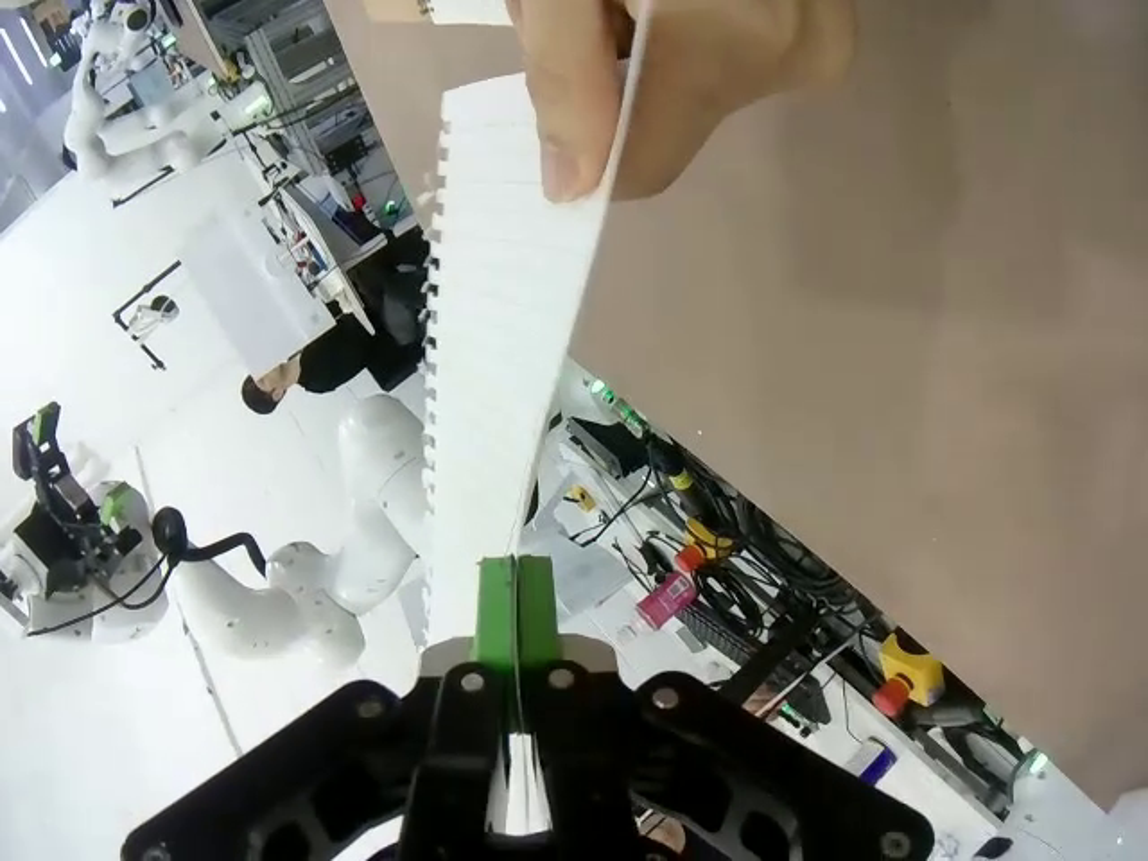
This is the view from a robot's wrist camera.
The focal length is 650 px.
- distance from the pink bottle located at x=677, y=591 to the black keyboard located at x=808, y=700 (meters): 0.314
